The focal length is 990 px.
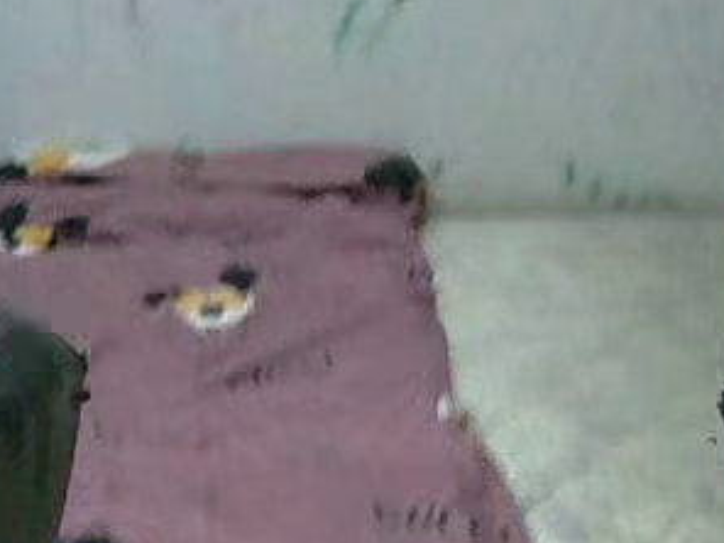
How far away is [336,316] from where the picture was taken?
3.320 feet

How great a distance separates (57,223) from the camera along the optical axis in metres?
1.208

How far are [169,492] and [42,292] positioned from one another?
392mm

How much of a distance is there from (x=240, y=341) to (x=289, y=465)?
0.214 metres

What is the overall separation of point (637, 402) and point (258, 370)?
35.2cm

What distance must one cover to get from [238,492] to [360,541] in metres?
0.110

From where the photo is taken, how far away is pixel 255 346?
959 millimetres

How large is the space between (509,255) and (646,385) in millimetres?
344

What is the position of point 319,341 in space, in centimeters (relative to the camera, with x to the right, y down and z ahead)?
(-4.2, 6.8, 96.8)

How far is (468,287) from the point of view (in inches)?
46.39

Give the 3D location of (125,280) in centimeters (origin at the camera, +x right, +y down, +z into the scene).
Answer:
(-26.0, 1.1, 109.4)

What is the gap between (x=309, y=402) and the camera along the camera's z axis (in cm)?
87.2

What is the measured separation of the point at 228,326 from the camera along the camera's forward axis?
994 millimetres

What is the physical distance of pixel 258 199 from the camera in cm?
126.1

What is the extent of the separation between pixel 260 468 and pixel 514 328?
1.283 feet

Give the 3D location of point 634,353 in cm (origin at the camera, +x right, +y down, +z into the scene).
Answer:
(27.5, 8.5, 102.7)

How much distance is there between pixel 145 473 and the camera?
77.7 centimetres

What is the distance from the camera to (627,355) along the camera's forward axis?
1.021 meters
